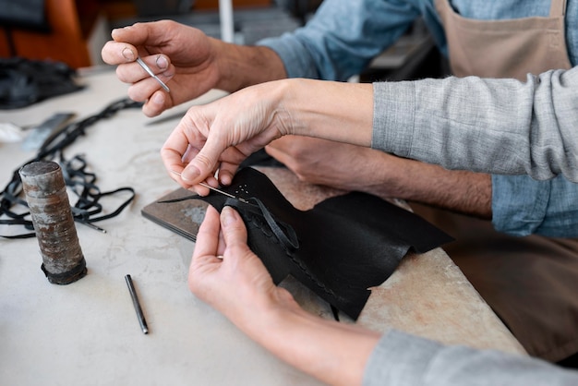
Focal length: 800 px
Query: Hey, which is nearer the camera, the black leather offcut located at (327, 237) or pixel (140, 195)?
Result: The black leather offcut located at (327, 237)
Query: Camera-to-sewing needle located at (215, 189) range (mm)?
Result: 869 millimetres
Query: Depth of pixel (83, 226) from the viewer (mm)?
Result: 928 millimetres
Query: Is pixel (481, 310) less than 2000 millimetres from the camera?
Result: Yes
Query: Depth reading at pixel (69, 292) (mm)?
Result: 818 millimetres
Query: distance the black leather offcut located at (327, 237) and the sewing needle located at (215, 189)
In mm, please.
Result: 131 millimetres
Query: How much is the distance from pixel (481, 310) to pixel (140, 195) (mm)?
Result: 445 millimetres
